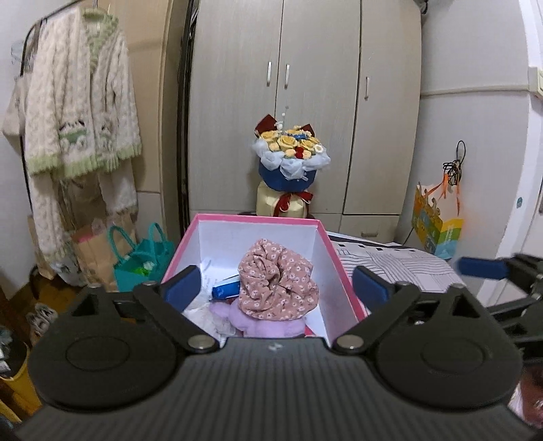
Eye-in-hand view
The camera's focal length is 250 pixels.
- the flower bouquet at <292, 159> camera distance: 77.9cm.
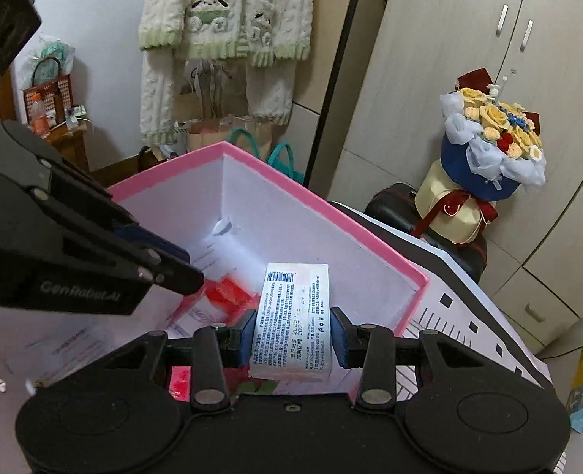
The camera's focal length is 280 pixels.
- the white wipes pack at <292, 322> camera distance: 13.4cm.
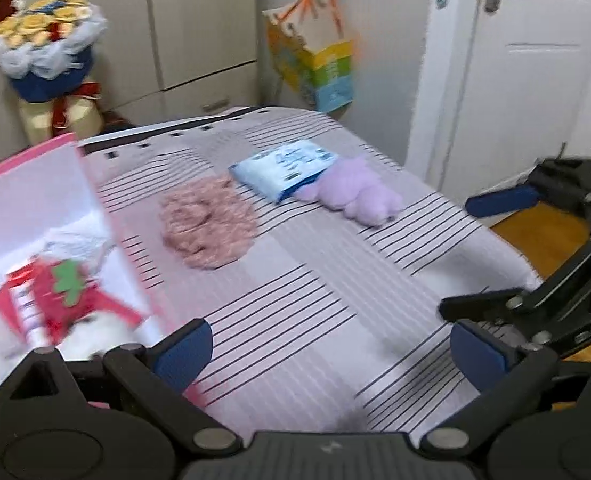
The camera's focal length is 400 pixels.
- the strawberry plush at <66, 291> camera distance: 30.9cm.
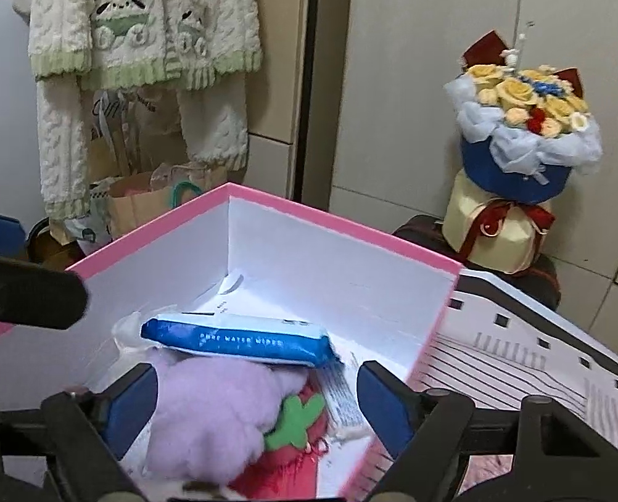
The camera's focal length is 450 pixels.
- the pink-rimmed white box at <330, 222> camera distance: 35.0cm.
